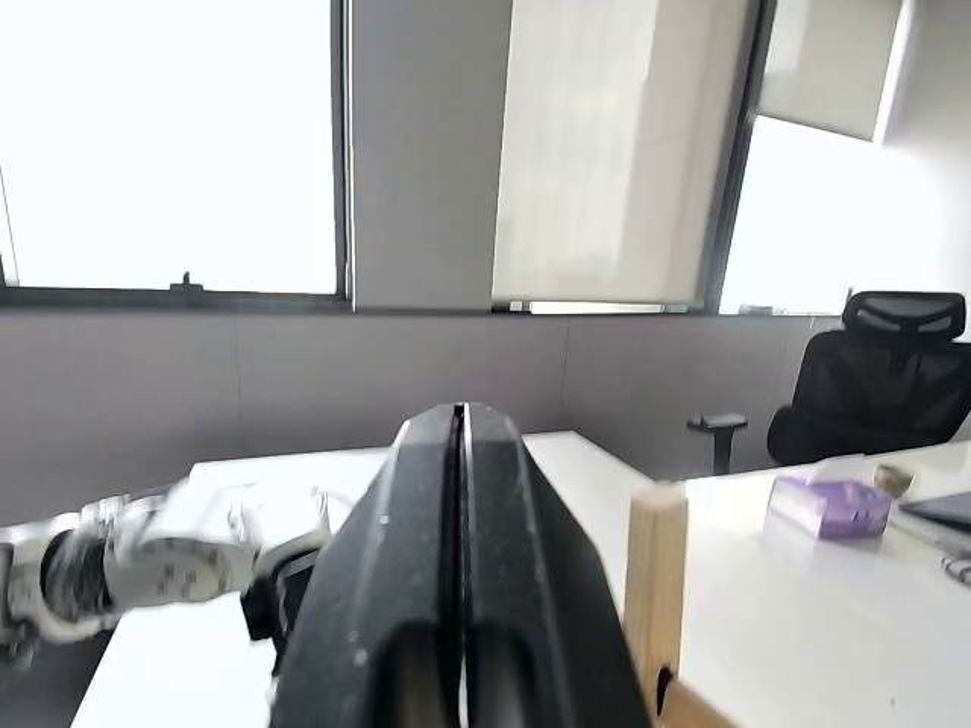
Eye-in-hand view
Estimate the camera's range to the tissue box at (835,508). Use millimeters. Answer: 651
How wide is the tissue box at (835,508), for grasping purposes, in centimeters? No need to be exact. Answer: 8
